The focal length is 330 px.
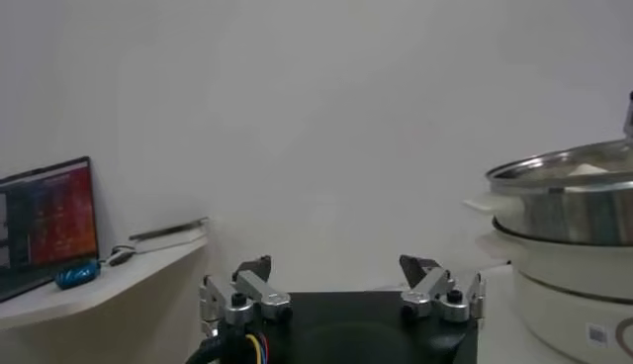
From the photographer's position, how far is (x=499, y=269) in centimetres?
64.3

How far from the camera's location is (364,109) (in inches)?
26.37

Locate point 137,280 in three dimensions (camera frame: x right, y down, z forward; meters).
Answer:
(-0.277, 0.145, 0.491)

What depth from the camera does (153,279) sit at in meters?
0.730

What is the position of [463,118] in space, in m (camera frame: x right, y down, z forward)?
(0.290, -0.135, 0.652)

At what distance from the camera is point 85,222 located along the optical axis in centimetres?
71.2

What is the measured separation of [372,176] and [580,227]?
392 mm

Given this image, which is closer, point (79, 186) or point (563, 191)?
point (563, 191)

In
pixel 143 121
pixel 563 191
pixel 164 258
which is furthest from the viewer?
pixel 143 121

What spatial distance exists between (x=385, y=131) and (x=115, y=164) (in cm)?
60.3

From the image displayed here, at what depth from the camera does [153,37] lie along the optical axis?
70.2 centimetres

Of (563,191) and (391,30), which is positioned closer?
(563,191)

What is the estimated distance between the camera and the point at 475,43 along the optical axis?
2.099 feet

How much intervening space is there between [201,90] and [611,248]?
71.4 cm

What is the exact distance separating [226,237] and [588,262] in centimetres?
61.7

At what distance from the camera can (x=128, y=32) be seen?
707 mm

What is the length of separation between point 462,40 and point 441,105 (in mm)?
133

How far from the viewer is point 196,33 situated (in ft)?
2.274

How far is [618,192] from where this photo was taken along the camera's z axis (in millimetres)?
294

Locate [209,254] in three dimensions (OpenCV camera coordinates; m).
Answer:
(-0.245, 0.154, 0.719)

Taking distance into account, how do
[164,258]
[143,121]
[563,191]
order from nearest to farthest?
1. [563,191]
2. [164,258]
3. [143,121]

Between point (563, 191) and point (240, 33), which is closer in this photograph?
point (563, 191)

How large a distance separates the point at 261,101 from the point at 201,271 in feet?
1.303
